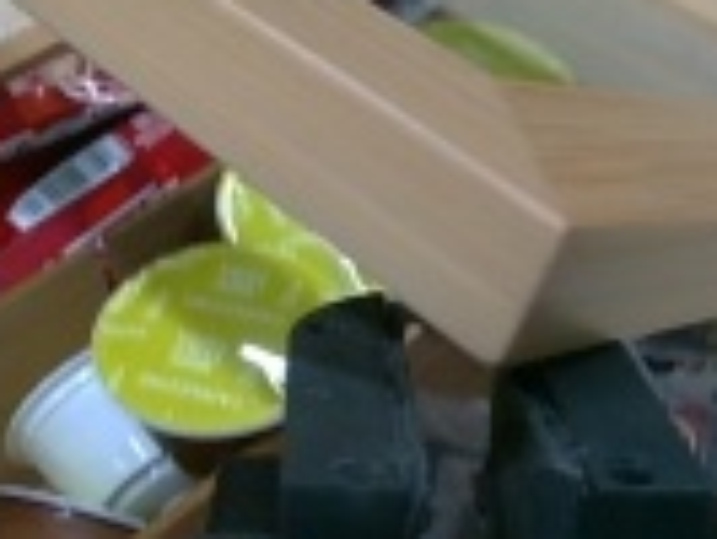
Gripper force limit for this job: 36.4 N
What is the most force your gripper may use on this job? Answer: 36.4 N
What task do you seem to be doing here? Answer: I seem to be reaching for or handling small items, such as the green-lidded cups, around a wooden box or drawer.
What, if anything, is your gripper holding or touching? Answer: It seems to be at a light wooden piece, but a firm grip isn't clear.
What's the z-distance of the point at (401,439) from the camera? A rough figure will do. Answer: around 8 cm
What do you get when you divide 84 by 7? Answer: 12
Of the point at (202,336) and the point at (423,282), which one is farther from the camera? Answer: the point at (202,336)
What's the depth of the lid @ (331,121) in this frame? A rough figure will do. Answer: around 9 cm
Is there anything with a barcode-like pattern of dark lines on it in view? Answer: Yes, on a red package.
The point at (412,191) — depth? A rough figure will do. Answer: around 8 cm
